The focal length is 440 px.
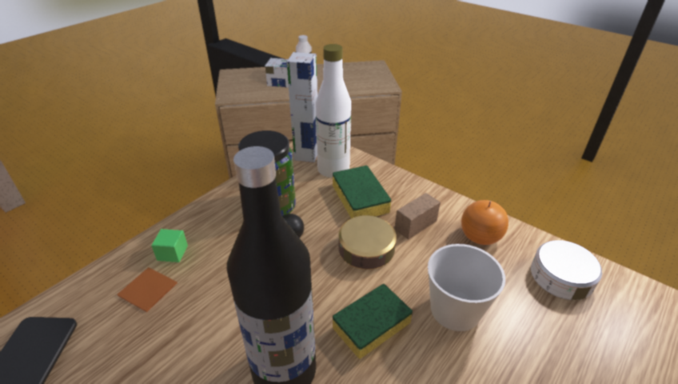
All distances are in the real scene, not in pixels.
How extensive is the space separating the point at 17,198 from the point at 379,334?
2.260 metres

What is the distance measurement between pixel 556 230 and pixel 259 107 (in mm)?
1461

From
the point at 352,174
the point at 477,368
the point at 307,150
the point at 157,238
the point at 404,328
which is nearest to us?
the point at 477,368

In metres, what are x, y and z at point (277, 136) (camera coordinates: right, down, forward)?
(-0.094, -0.086, 0.682)

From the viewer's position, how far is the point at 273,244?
0.366m

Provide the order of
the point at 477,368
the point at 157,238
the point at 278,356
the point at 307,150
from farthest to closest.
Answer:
the point at 307,150 → the point at 157,238 → the point at 477,368 → the point at 278,356

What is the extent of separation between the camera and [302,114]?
2.572 feet

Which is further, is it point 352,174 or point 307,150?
point 307,150

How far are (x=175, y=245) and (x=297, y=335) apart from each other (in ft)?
0.940

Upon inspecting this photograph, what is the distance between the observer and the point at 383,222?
0.667m

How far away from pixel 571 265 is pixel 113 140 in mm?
2630

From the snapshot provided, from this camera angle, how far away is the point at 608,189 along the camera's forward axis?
226.8 cm

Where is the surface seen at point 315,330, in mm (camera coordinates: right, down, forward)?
(-30, 176, 562)

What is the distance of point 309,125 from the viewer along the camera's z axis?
2.607ft

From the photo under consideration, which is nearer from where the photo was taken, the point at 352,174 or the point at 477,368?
the point at 477,368

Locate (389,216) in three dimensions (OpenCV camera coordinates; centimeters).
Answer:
(8.4, 4.0, 72.9)

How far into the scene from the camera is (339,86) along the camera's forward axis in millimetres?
713

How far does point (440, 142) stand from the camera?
8.537 ft

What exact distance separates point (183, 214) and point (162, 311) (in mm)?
193

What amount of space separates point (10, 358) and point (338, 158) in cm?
53.3

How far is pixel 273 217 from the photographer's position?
14.06 inches

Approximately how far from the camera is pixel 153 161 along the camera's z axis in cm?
244.8

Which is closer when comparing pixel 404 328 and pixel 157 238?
pixel 404 328
